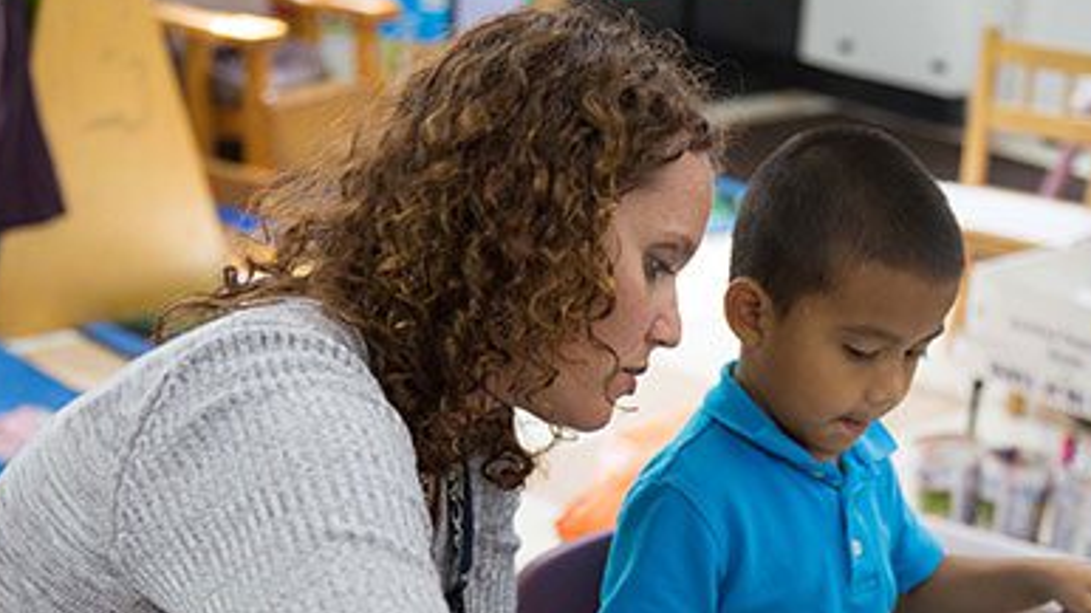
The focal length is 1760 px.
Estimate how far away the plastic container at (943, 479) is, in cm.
297.9
